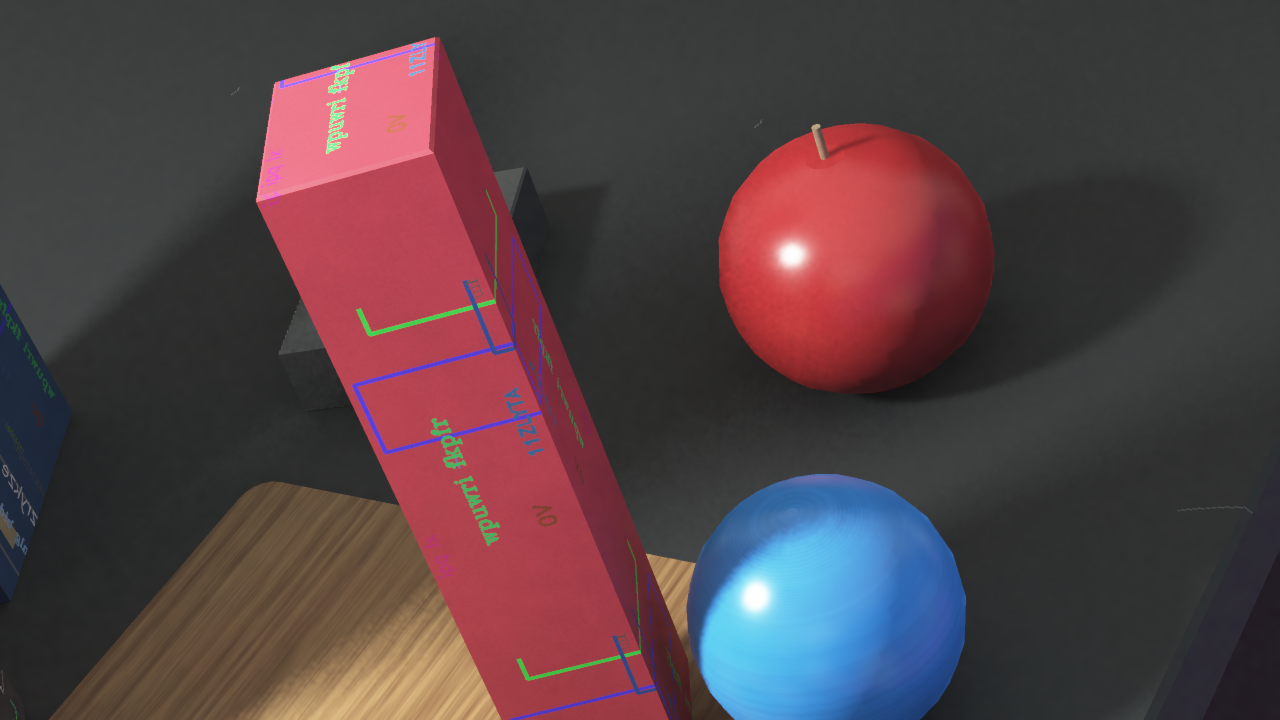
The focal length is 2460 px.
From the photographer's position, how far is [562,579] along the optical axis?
1.831 feet

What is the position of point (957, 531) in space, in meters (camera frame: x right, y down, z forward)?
(0.084, 0.045, 0.650)

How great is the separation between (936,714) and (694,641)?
0.066m

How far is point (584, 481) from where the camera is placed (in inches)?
21.96

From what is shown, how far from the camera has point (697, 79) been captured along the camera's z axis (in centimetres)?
86.5

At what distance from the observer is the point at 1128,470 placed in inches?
25.54

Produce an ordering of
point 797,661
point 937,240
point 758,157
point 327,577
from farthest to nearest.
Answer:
point 758,157 → point 327,577 → point 937,240 → point 797,661

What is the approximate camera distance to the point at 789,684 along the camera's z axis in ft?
1.838

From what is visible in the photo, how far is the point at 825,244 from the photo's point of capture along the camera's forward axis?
2.160 feet

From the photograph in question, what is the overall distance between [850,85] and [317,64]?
0.233 m

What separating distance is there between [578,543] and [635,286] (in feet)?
0.776

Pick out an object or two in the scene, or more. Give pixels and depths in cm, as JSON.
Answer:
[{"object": "ball", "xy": [826, 605], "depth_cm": 55.6}]

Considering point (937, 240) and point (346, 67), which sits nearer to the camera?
point (346, 67)

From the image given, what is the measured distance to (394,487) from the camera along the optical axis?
54.0cm

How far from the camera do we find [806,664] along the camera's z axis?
0.558 meters

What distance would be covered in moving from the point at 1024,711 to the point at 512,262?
17.0cm

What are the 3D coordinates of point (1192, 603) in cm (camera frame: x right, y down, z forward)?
(13.6, 6.0, 60.6)

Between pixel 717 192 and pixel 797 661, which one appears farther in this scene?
pixel 717 192
